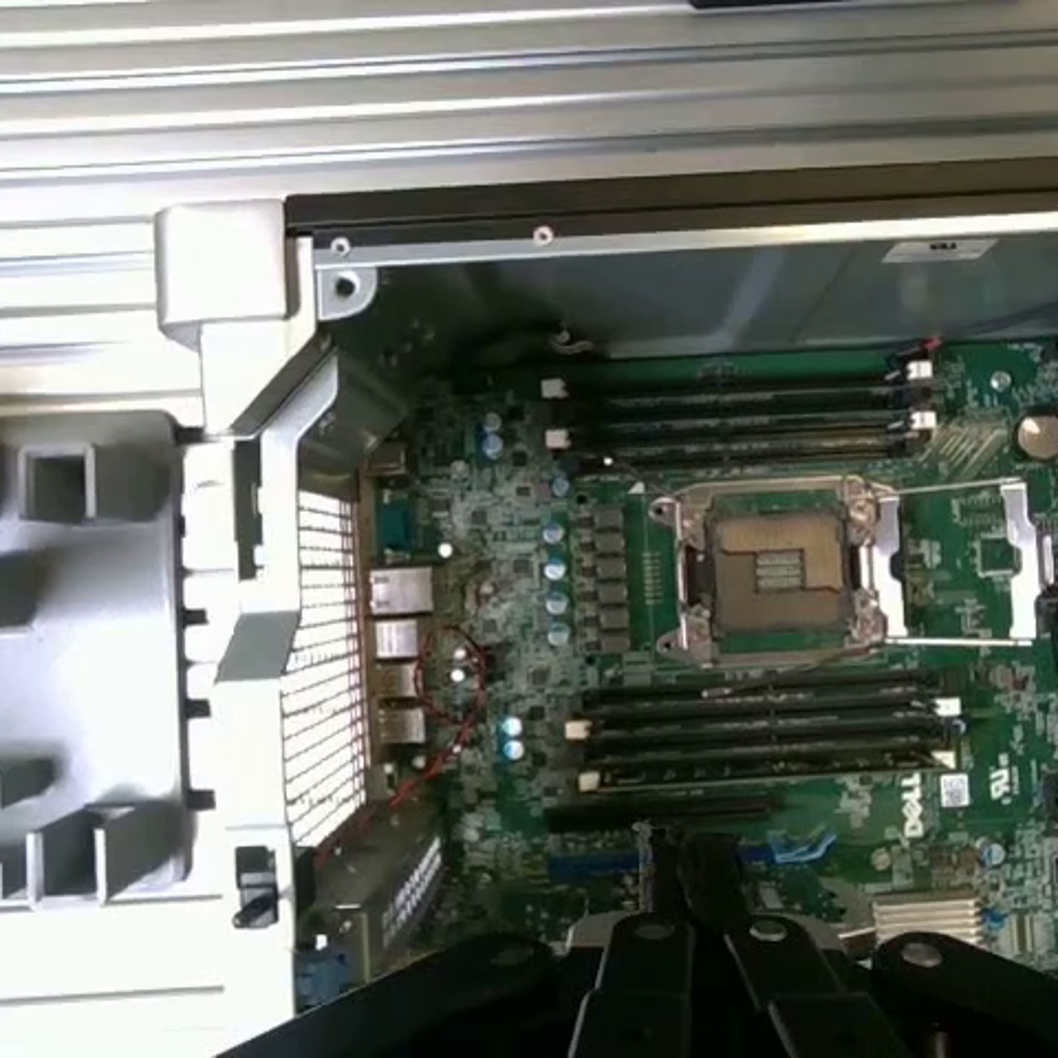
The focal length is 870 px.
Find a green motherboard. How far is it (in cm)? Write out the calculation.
Position in the image: (530, 479)
Opposite edges: (396, 694), (1052, 673)
Size in pixels = sqrt((1052 - 396)^2 + (694 - 673)^2) = 656 px
Actual size: about 27.1 cm
Distance = focal length * actual size / size in pixels = 870 * 27.1 / 656 = 35.9 cm
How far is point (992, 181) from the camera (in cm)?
21.3
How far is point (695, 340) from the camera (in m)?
0.351
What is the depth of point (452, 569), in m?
0.357
